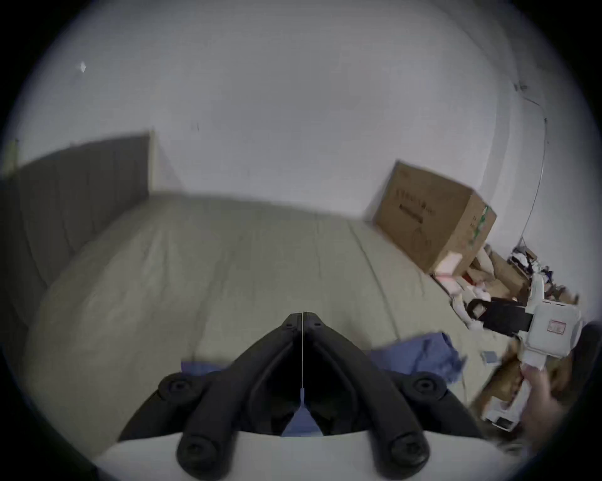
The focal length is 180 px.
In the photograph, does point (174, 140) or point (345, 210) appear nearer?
point (174, 140)

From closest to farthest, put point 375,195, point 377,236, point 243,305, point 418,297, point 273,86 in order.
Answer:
point 243,305, point 418,297, point 273,86, point 377,236, point 375,195

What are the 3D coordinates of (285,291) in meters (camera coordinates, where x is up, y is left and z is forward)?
(-0.127, 0.039, 0.437)

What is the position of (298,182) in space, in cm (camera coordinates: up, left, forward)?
(34.6, 1.4, 100.0)

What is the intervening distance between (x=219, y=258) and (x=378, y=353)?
48.1 cm

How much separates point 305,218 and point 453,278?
0.935 meters

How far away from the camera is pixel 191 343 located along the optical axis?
0.251 metres

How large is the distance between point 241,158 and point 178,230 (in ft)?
1.764

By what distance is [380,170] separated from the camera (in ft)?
3.466

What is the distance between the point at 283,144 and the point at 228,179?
1.174ft

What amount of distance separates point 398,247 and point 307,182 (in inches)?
25.62

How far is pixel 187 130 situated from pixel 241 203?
51.8cm

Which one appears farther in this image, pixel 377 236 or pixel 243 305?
pixel 377 236

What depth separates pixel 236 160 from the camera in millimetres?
856

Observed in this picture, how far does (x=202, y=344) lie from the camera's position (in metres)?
0.258

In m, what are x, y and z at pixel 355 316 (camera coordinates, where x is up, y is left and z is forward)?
(-0.194, -0.139, 0.420)

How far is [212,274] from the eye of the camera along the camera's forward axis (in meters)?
0.412

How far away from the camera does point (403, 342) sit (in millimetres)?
367

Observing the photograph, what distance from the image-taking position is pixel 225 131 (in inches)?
29.79

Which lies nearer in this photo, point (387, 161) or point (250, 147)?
point (250, 147)

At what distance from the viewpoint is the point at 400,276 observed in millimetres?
652

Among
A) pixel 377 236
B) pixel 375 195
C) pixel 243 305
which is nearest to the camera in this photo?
pixel 243 305

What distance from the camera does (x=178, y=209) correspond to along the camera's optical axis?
64.5cm
